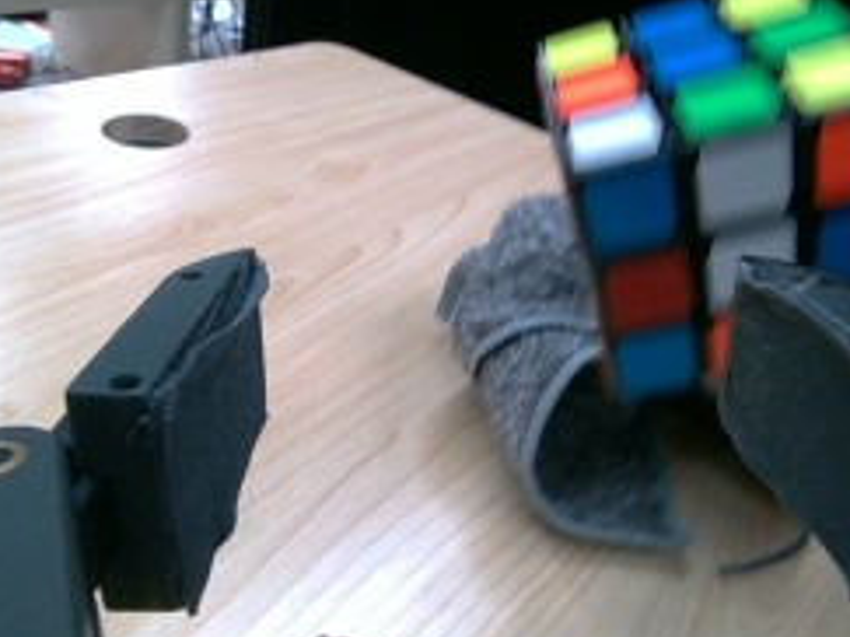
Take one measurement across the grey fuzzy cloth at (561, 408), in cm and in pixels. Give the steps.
Real span ≈ 11.4 cm
Endpoints: (494, 237), (613, 540)
Apparent span = √((613 - 494)² + (540 - 237)²) = 326 px
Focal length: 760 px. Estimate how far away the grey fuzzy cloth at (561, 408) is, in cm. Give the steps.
Distance = focal length × real span / apparent span = 760 × 11.4 / 326 = 26.6 cm
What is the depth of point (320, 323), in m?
0.32
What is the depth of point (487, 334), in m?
0.25
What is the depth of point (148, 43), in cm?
184.4
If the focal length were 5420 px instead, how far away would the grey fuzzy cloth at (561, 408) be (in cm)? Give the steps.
Distance = focal length × real span / apparent span = 5420 × 11.4 / 326 = 189.5 cm
